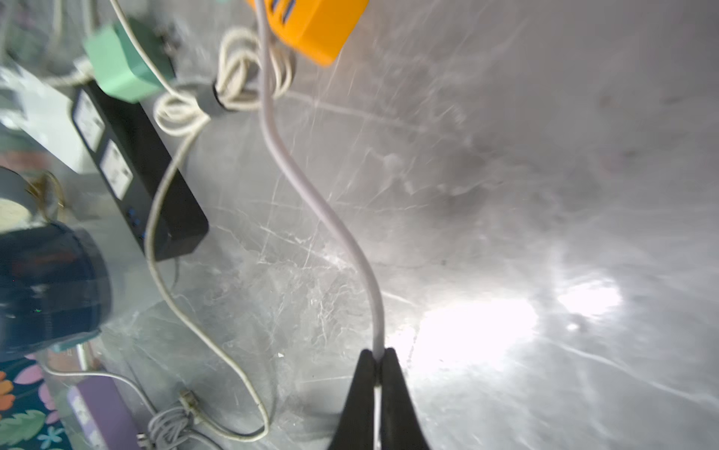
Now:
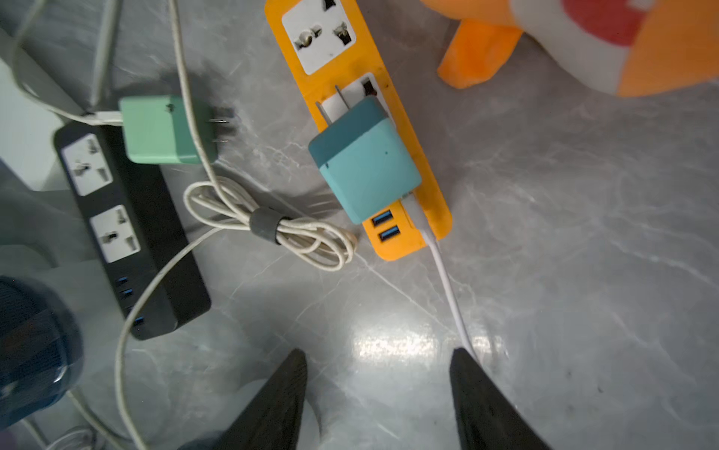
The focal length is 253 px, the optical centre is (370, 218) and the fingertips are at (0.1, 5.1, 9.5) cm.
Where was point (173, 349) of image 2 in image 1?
[196, 284]
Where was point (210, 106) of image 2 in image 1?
[159, 34]
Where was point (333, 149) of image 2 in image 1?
out of view
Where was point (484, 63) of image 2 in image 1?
out of view
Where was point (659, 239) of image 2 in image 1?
out of view
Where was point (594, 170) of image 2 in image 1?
out of view
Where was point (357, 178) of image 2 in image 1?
out of view
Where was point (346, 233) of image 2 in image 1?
[277, 60]
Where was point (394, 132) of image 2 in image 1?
out of view
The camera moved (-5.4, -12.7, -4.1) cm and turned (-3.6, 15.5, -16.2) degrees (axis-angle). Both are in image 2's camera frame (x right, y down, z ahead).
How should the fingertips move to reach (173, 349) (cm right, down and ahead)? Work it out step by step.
In image 1: (196, 284)
Lens distortion: small
Corrected for the turn = (196, 284) rotated by (3.6, -15.5, 16.2) degrees = (57, 207)
Parallax in y = 207 - 349 = -142 px
Pixels from centre = 207 - 218 = -11 px
Depth = (focal length * move down - pixels from centre * move ahead) / parallax = (253 * (-12.7) - (-11) * (-4.1)) / (-142) = (-3213.1 - 45.1) / (-142) = -3258.2 / (-142) = 22.9 cm
Right of the camera: about -18.0 cm
Down from the camera: about 11.2 cm
From the fingertips = (right, down, depth) - fingertips = (-18.0, 11.2, 22.9) - (0.1, 5.1, 9.5) = (-18.1, 6.1, 13.4) cm
If I closed now, would that point be between the fingertips? no
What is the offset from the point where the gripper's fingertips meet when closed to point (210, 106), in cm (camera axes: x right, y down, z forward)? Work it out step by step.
In image 1: (159, 34)
Lens distortion: small
Corrected for the turn = (159, 34) rotated by (3.6, -15.5, 16.2) degrees = (81, -141)
Parallax in y = -141 - 106 = -247 px
Pixels from centre = -141 - 218 = -359 px
Depth = (focal length * move down - pixels from centre * move ahead) / parallax = (253 * (-12.7) - (-359) * (-4.1)) / (-247) = (-3213.1 - 1471.9) / (-247) = -4685 / (-247) = 19.0 cm
Right of the camera: about -12.1 cm
Down from the camera: about -7.9 cm
From the fingertips = (right, down, depth) - fingertips = (-12.1, -7.9, 19.0) - (0.1, 5.1, 9.5) = (-12.2, -13.0, 9.5) cm
If I closed now, would that point be between the fingertips? no
